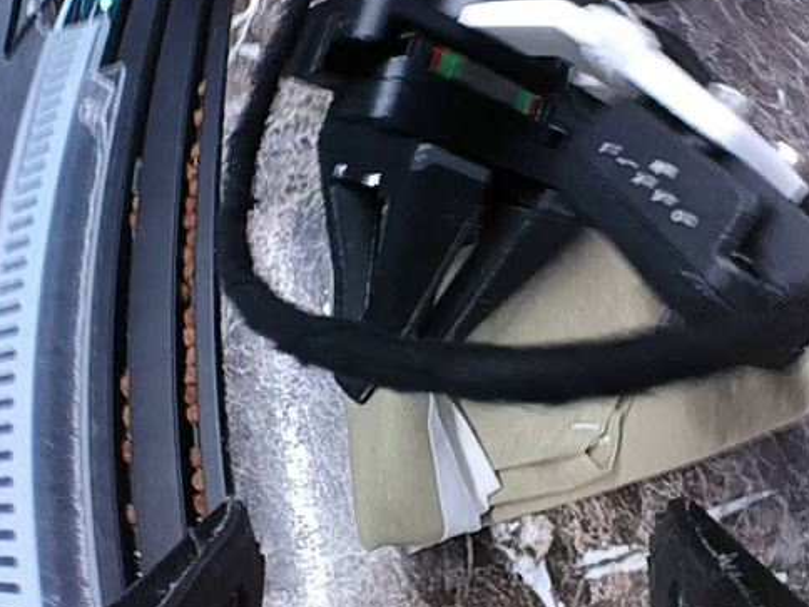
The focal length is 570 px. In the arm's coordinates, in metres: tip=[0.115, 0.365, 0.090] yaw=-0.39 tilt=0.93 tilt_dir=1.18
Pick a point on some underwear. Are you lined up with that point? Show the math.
Underwear: at (702, 403)
Where the gripper would land if it went straight down: (459, 555)
Gap right in the picture ~ 0.075 m
Gap up in the picture ~ 0.041 m
Picture right, in the arm's axes = (cos(yaw), sin(yaw)) = (cos(-0.39), sin(-0.39)) = (0.925, -0.380)
Picture up, in the arm's axes = (-sin(yaw), cos(yaw)) = (0.380, 0.925)
Move = gap right * picture right + gap up * picture up = 0.075 * (0.925, -0.380) + 0.041 * (0.380, 0.925) = (0.085, 0.009) m
Goal = tip + move = (0.115, 0.365) + (0.085, 0.009) = (0.200, 0.374) m
Length of the move = sqrt(0.085**2 + 0.009**2) = 0.085 m
Lined up (within 0.02 m)? 0.085 >= 0.02, so no
